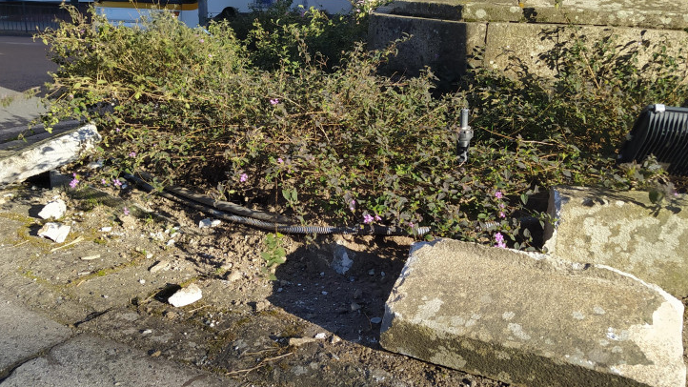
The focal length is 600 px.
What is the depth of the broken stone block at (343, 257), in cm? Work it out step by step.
Opposite edges: (342, 245), (342, 274)
Physical span ~ 15.7 cm
Apparent span = 274 - 245 = 29 px
Distance from the camera = focal length * physical span / apparent span = 600 * 15.7 / 29 = 324.8 cm
